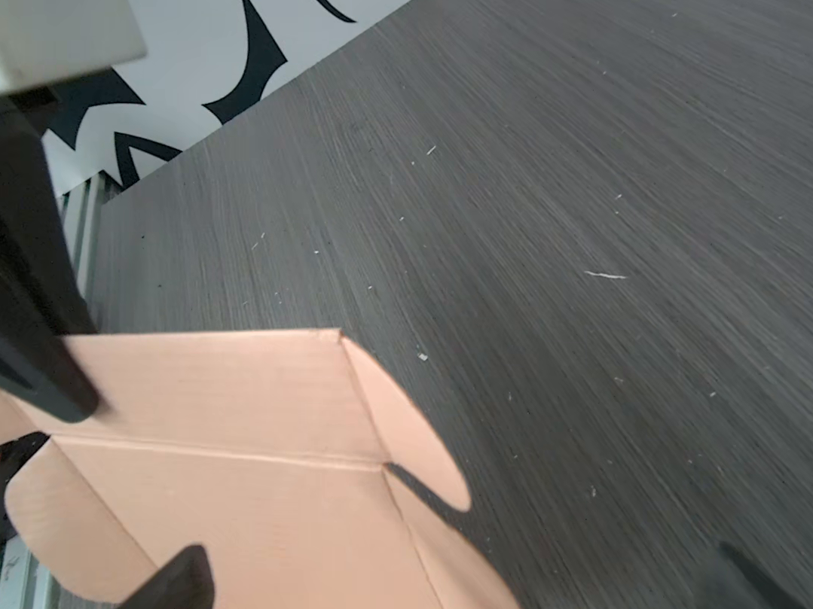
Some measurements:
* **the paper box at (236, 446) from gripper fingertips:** 0.080 meters
